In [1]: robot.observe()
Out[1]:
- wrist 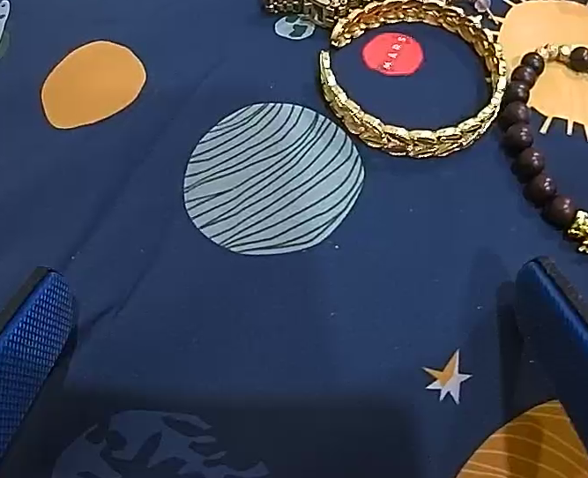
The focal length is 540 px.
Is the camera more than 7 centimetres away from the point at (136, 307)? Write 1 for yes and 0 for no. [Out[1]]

1

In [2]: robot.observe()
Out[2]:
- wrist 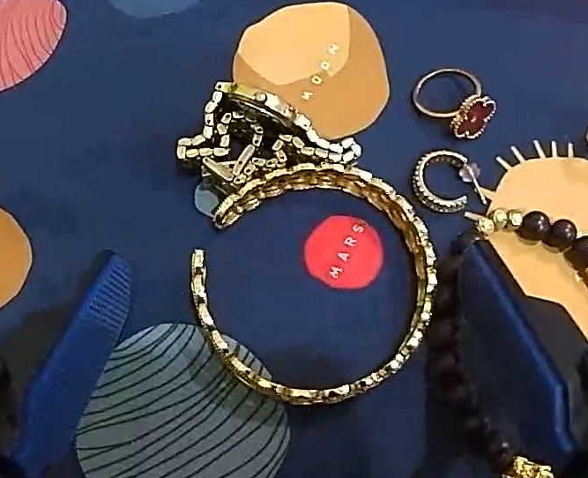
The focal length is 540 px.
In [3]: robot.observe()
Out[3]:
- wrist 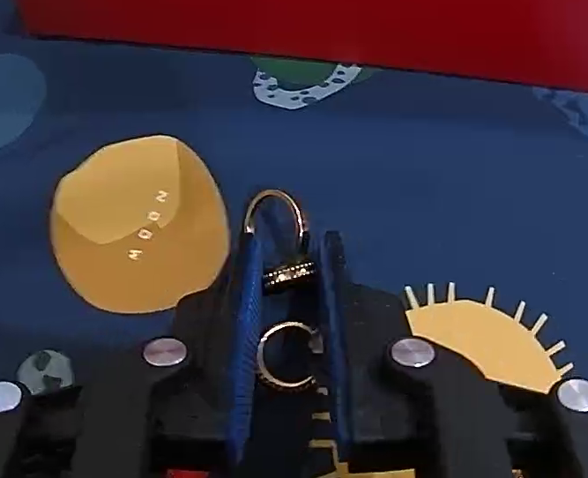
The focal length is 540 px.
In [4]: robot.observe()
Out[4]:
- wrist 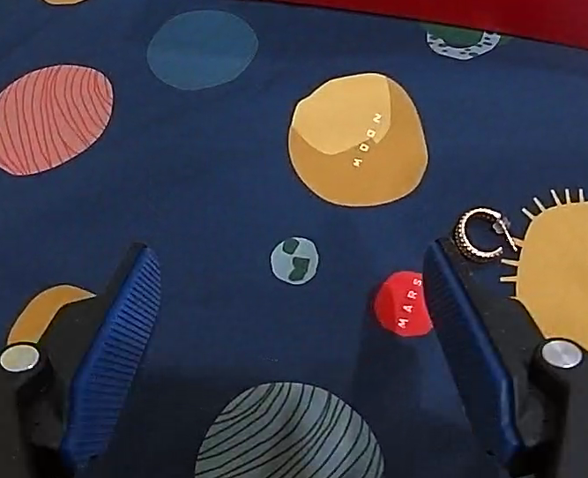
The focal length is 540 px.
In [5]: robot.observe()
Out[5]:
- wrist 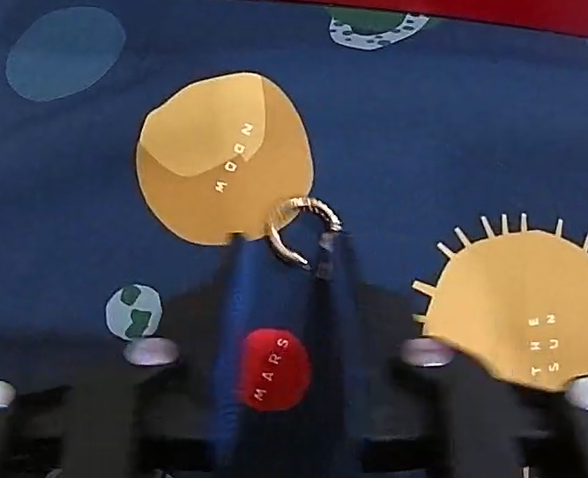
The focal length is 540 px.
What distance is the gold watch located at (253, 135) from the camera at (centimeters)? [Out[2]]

13.5 centimetres

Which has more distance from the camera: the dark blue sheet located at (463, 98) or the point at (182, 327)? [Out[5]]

the dark blue sheet located at (463, 98)

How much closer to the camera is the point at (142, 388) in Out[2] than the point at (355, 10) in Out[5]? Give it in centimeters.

4.4 centimetres

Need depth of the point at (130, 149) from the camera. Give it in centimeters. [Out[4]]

17.0 centimetres

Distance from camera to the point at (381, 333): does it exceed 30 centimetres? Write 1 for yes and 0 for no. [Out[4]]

0

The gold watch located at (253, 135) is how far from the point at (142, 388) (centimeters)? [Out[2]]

6.8 centimetres

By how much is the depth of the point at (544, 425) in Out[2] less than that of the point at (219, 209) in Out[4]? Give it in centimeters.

9.3 centimetres

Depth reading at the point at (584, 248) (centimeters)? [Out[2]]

13.0 centimetres

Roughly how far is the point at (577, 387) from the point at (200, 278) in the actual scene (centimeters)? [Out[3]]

9.1 centimetres

